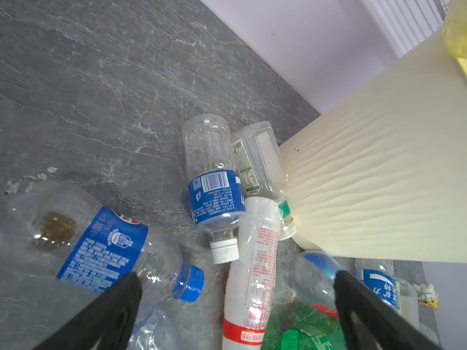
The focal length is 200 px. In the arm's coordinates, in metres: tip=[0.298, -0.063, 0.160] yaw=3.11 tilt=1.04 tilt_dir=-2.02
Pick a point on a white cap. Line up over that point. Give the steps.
White cap: at (224, 248)
Going straight down, the gripper lands at: (165, 280)
Offset right in the image ≈ 0.062 m
Offset up in the image ≈ 0.028 m
Image right, in the arm's axes = (cos(yaw), sin(yaw)) = (cos(3.11), sin(3.11)) = (-1.000, 0.032)
Image up, in the arm's axes = (-sin(yaw), cos(yaw)) = (-0.032, -1.000)
Move = offset right × image right + offset up × image up = 0.062 × (-1.000, 0.032) + 0.028 × (-0.032, -1.000) = (-0.063, -0.026) m
Target = tip + move = (0.298, -0.063) + (-0.063, -0.026) = (0.235, -0.089) m
Length of the move = √((-0.063)² + (-0.026)²) = 0.068 m
Lined up to begin with (within 0.02 m)? 0.068 ≥ 0.02, so no
